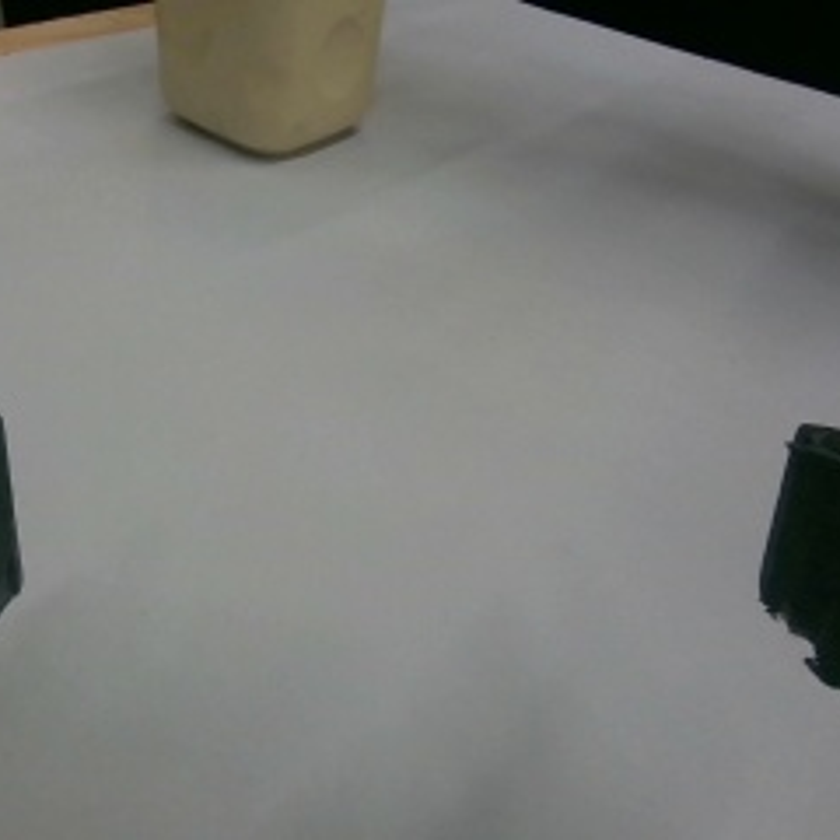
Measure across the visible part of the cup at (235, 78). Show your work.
Physical size ~ 9.8 cm
Edges: (159, 78), (372, 78)
Apparent size = 372 - 159 = 213 px
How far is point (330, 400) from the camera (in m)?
0.224
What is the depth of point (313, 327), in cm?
25.1
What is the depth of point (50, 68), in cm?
39.3
